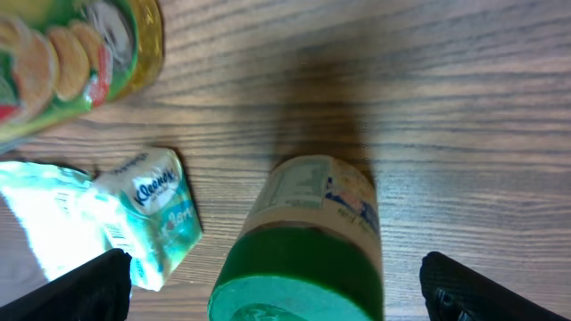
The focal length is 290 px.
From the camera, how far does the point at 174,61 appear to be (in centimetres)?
15.4

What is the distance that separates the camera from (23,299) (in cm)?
6.2

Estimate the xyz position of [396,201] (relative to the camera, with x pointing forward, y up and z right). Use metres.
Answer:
(0.165, -0.024, 0.065)

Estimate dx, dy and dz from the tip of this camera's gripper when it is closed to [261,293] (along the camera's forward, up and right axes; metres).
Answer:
(-0.001, -0.009, -0.007)

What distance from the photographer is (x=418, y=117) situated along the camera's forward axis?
139 mm

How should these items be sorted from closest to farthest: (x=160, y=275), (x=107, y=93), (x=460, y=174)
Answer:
(x=107, y=93)
(x=460, y=174)
(x=160, y=275)

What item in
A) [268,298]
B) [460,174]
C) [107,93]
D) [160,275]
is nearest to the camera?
[268,298]

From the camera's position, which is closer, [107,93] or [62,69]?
[62,69]

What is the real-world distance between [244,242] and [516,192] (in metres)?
0.139

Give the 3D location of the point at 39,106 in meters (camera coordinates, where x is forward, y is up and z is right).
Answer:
(0.098, 0.018, -0.083)

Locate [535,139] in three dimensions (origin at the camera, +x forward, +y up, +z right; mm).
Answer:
(132, 9, 116)

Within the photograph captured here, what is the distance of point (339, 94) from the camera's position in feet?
0.467

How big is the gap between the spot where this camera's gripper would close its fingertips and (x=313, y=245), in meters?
0.013

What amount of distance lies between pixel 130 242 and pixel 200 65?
4.06 inches

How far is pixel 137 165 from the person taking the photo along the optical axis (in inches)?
6.35

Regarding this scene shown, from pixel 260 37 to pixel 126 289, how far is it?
117 millimetres

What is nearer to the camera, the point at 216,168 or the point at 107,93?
the point at 107,93

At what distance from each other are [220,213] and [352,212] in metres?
0.108

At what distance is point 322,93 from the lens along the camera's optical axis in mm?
144

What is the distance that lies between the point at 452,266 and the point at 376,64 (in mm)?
90

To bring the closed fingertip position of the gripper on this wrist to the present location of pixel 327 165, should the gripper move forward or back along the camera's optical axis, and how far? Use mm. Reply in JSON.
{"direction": "forward", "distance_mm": 51}

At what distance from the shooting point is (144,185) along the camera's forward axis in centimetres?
15.5

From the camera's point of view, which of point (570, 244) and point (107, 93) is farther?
point (570, 244)

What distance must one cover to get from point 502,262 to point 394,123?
0.111 metres

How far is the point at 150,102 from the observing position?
17.0cm

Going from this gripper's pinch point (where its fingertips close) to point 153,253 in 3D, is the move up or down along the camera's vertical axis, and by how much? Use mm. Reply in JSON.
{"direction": "down", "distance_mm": 19}

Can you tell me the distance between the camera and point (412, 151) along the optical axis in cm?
14.8
